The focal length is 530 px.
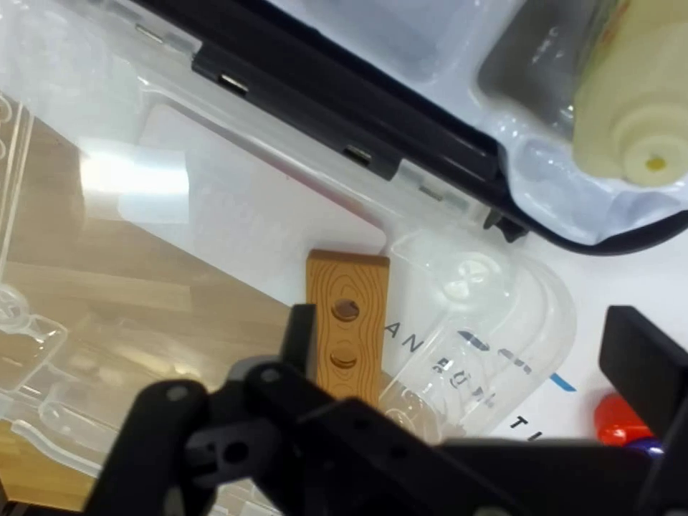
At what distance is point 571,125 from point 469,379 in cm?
15.1

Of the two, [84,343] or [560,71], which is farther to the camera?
[84,343]

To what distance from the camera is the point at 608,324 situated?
15.3 cm

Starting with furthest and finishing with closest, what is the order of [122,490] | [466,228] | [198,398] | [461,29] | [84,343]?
[84,343]
[466,228]
[461,29]
[198,398]
[122,490]

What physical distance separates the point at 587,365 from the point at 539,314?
0.141 feet

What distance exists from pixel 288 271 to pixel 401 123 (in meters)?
0.11

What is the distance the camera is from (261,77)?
0.17 meters

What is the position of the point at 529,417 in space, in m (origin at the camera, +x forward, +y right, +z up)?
(0.294, 0.105, -0.091)

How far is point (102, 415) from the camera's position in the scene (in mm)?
311

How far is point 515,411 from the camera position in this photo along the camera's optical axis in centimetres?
29.3

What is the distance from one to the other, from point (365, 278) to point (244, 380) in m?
0.14

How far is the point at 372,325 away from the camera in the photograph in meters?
0.26

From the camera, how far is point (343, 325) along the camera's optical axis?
0.851 ft

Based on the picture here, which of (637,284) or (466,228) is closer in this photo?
(466,228)

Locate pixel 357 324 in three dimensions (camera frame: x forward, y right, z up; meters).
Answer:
(0.258, 0.007, -0.033)

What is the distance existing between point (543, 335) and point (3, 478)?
63.3 centimetres

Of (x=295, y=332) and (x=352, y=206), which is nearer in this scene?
(x=295, y=332)

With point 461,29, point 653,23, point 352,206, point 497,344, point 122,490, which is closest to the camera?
point 122,490

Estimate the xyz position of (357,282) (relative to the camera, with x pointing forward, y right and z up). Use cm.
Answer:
(24.7, 0.6, -1.1)

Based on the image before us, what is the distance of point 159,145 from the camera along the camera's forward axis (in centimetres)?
23.7

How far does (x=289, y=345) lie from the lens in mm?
131

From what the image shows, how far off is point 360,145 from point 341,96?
1.7 cm

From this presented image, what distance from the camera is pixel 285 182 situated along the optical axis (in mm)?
236
